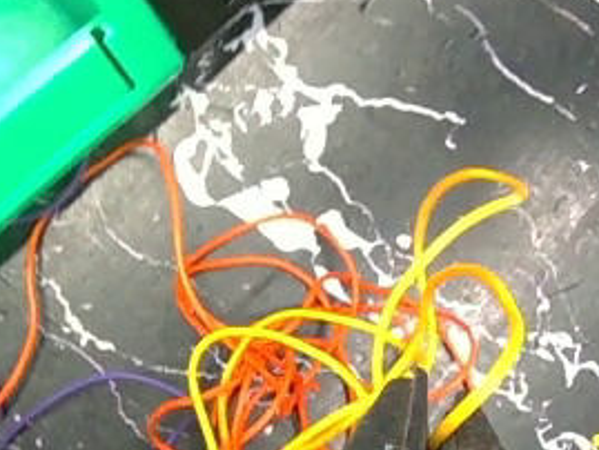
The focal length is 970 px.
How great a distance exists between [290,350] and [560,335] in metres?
0.089

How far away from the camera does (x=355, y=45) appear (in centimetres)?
30.7

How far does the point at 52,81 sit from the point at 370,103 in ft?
0.326

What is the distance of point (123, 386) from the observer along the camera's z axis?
293 mm

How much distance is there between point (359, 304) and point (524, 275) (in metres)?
0.056

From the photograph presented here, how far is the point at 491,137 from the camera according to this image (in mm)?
310

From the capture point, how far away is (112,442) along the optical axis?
29.1cm

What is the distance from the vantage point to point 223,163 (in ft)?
0.984

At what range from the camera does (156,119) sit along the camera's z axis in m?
0.298

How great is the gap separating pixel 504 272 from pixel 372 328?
0.048m

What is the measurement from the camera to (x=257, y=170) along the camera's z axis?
0.301 meters

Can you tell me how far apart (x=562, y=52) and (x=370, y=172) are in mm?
77

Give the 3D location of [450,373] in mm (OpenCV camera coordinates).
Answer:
(49, 47, 303)

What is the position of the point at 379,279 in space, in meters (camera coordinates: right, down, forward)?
(0.026, 0.017, 0.304)

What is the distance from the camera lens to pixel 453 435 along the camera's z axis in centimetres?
11.6

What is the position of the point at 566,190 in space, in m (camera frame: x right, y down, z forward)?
(0.089, -0.011, 0.313)

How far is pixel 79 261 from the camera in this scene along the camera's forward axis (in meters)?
0.293

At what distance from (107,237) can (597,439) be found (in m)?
0.170
